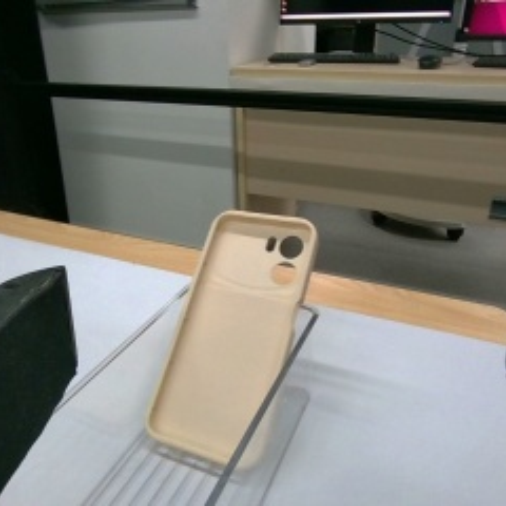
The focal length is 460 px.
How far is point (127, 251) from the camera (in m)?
0.597
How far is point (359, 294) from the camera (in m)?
0.492
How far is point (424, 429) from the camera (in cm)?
30.2
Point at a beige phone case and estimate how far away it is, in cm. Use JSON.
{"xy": [230, 348], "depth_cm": 30.4}
